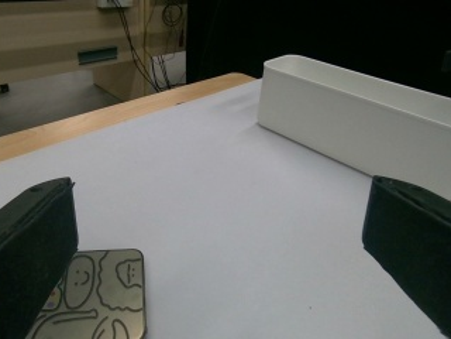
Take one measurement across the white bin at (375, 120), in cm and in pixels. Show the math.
True size ≈ 12.6 cm
Opposite edges: (363, 171), (395, 83)
Size in the image = √((395 - 363)² + (171 - 83)²) = 94 px
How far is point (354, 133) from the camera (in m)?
0.375
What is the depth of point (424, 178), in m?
0.342
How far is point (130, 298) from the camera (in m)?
0.222
